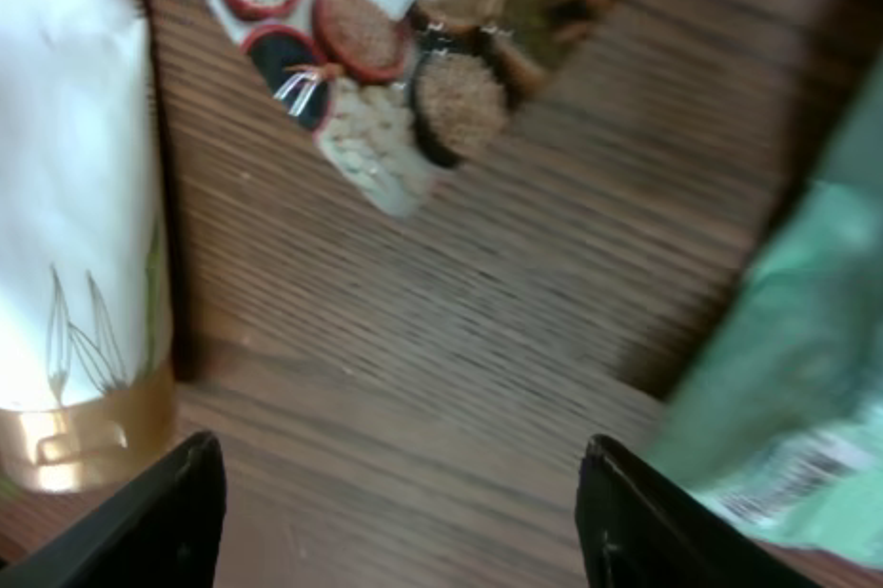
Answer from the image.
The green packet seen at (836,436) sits 7.4 centimeters from the gripper's fingertips.
